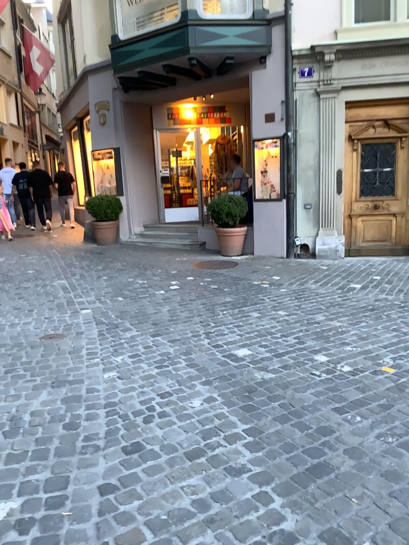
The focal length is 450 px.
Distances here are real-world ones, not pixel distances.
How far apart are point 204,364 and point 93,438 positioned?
109 cm

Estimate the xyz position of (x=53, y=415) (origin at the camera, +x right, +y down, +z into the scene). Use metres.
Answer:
(-0.82, 0.81, 2.48)

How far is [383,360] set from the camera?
10.3 feet

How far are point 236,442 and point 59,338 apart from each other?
2115 mm

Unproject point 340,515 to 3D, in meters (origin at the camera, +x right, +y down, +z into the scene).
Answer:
(0.50, 0.91, 1.66)

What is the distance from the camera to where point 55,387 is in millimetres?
2834

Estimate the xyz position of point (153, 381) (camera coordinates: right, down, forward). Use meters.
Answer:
(-0.32, 0.73, 2.89)

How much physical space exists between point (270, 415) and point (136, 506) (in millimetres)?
909

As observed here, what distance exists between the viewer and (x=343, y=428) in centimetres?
225

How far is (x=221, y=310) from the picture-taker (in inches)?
178

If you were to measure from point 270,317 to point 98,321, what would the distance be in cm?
161

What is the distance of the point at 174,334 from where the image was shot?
12.6ft

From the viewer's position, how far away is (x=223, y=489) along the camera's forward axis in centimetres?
181

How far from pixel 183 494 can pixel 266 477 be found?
35cm

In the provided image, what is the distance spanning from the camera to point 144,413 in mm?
2465

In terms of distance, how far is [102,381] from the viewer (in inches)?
114

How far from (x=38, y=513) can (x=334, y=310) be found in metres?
3.39

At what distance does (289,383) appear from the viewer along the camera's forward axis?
110 inches
